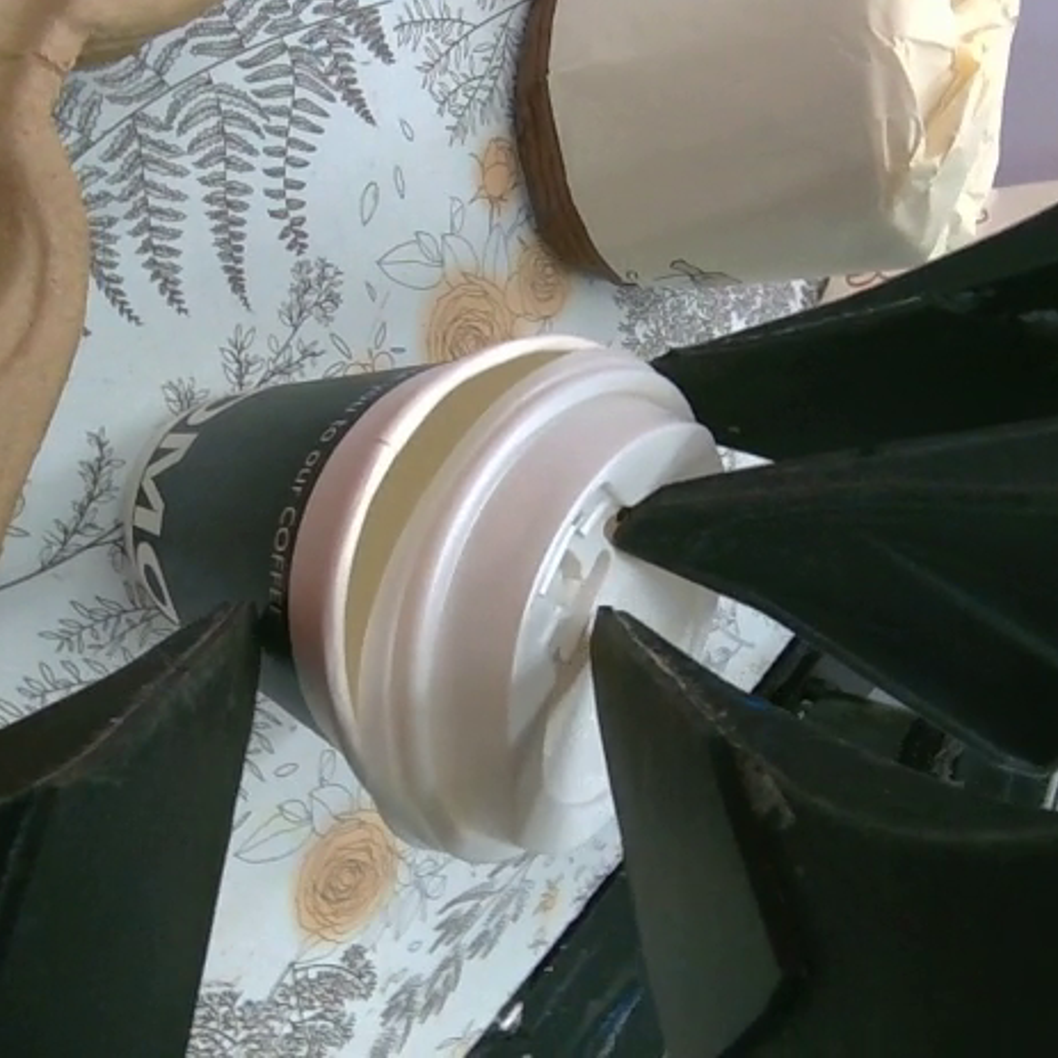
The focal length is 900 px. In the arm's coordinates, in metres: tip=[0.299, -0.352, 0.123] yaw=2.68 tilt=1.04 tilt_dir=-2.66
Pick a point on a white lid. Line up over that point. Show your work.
White lid: at (476, 702)
Where the gripper would land: (426, 626)
Offset right in the picture ≈ -0.004 m
Offset up in the picture ≈ -0.009 m
Picture right, in the arm's axes = (cos(yaw), sin(yaw)) = (cos(2.68), sin(2.68)) = (-0.895, 0.445)
Picture up, in the arm's axes = (-sin(yaw), cos(yaw)) = (-0.445, -0.895)
Move = offset right × picture right + offset up × picture up = -0.004 × (-0.895, 0.445) + (-0.009) × (-0.445, -0.895) = (0.008, 0.006) m
Goal = tip + move = (0.299, -0.352) + (0.008, 0.006) = (0.307, -0.346) m
Length of the move = √(0.008² + 0.006²) = 0.010 m
Lined up already (within 0.02 m)? 0.010 < 0.02, so yes
